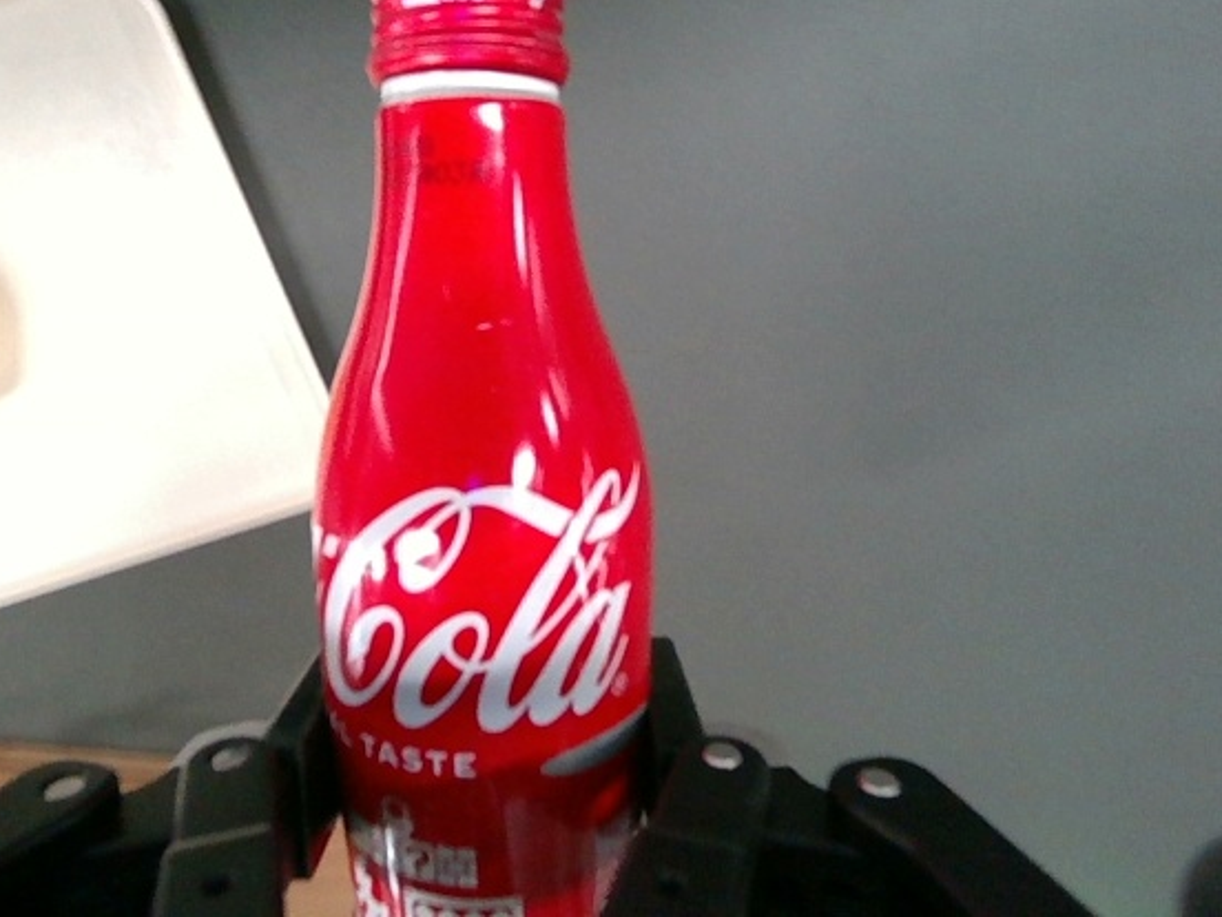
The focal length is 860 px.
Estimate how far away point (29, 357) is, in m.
0.40
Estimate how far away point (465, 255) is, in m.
0.11
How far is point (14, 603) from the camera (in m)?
0.45
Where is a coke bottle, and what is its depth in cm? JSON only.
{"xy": [483, 475], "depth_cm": 10.3}
